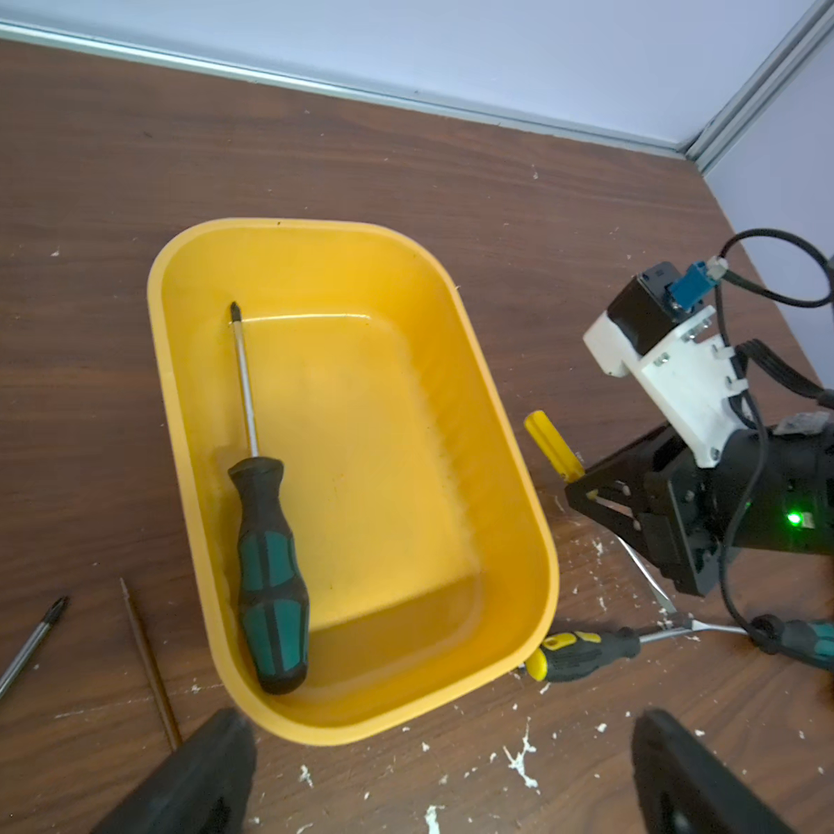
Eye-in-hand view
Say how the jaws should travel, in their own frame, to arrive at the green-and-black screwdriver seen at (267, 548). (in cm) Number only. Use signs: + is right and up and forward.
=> (-8.1, -5.4, 11.9)
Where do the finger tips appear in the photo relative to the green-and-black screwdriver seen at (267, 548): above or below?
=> Below.
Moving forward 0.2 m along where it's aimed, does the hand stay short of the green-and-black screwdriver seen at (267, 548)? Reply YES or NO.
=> NO.
